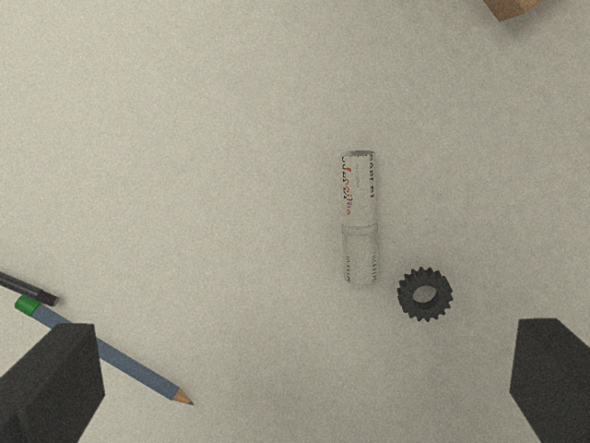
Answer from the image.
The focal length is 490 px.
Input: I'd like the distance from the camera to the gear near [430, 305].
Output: The estimated depth of the gear near [430, 305] from the camera is 26.2 cm.
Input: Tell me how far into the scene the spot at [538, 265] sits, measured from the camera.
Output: In this image, the depth of the spot at [538, 265] is roughly 25.7 cm.
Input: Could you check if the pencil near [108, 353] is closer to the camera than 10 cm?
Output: nope
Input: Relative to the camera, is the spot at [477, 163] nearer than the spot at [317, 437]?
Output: yep
